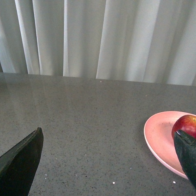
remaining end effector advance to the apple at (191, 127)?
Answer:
8.2 inches.
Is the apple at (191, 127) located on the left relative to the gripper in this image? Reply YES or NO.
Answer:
NO.
